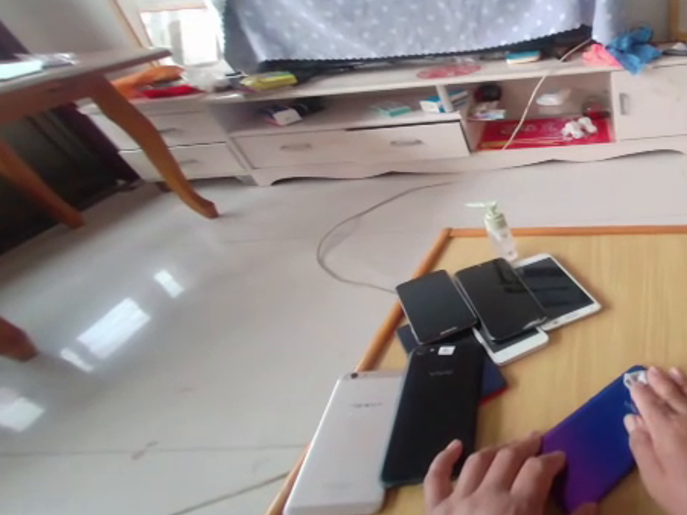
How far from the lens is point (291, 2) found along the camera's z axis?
1834 mm

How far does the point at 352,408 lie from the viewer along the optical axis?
56.2 cm

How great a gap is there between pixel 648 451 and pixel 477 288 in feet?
1.129

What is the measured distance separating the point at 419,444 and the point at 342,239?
1352 mm

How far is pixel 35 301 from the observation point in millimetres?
2095

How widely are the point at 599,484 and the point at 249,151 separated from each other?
2255 mm

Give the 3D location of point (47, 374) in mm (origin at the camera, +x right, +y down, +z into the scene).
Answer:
(-728, 393, 1925)

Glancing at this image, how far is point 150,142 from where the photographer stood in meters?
1.994

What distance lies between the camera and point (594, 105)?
71.20 inches

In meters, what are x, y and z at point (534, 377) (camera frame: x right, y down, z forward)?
(0.186, 0.167, 0.502)

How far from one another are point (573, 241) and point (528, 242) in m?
0.069

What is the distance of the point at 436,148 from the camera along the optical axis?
74.59 inches

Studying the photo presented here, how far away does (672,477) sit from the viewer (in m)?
0.320

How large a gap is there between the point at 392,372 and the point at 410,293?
0.140 m

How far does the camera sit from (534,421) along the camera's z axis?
0.467 meters

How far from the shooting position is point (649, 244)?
58.8 centimetres

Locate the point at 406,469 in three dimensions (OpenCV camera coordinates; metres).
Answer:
(0.060, 0.238, 0.483)

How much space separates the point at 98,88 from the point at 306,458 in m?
1.706
